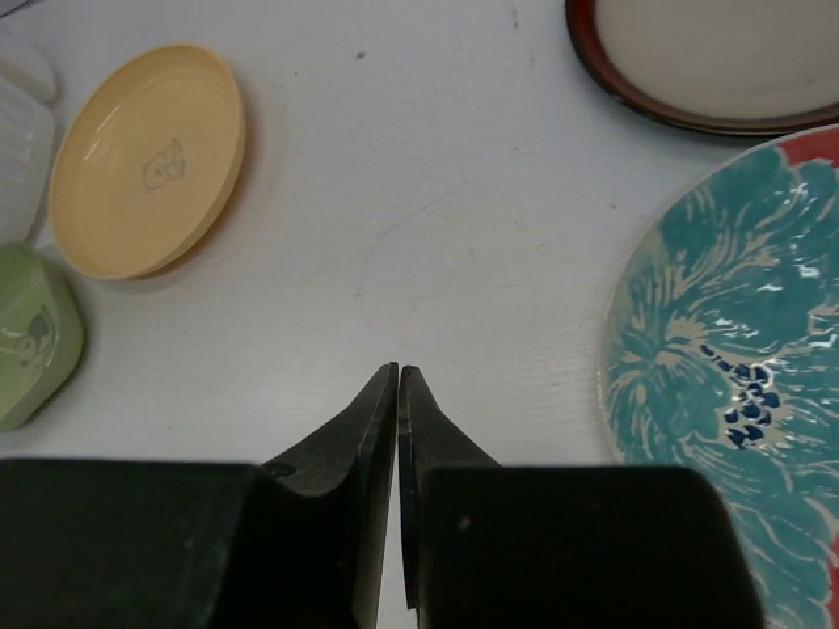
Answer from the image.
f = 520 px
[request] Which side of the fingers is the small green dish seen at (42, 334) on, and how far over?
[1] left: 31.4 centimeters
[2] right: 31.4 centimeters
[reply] 1
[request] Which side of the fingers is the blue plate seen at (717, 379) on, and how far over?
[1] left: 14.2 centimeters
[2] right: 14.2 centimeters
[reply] 2
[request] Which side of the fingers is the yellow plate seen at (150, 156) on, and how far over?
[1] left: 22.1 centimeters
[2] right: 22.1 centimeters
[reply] 1
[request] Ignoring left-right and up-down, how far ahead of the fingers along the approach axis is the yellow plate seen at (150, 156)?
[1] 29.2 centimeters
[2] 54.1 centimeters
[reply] 1
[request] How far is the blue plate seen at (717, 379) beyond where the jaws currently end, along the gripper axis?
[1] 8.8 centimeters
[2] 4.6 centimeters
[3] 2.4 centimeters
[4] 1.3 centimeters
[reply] 2
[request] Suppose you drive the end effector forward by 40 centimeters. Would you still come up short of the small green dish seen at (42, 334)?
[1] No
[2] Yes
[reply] 1
